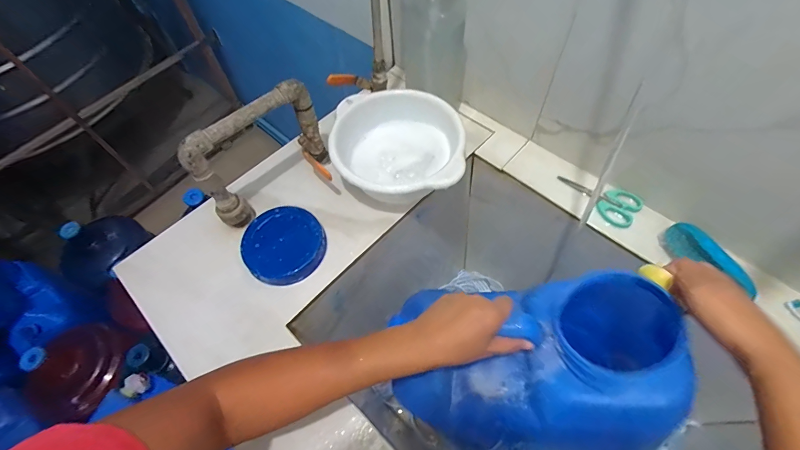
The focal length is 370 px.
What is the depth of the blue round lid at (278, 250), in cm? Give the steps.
Edges: (240, 246), (327, 246)
Actual span: about 13.0 cm
Span in the image = 327 - 240 = 87 px
Depth = focal length * actual span / span in the image = 370 * 13.0 / 87 = 55.3 cm
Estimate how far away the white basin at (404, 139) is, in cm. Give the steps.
Edges: (328, 146), (465, 146)
Actual span: about 21.6 cm
Span in the image = 465 - 328 = 137 px
Depth = focal length * actual span / span in the image = 370 * 21.6 / 137 = 58.3 cm
